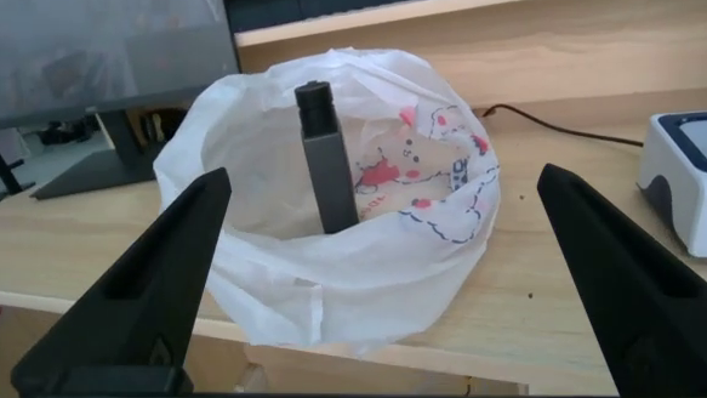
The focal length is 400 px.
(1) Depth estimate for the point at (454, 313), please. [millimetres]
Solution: 268 mm
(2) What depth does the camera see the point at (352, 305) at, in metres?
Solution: 0.255 m
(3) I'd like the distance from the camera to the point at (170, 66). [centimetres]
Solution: 61.1 cm
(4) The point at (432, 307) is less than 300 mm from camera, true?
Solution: yep
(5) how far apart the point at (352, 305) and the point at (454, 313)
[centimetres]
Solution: 7.1 cm
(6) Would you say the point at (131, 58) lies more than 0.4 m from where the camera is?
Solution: yep
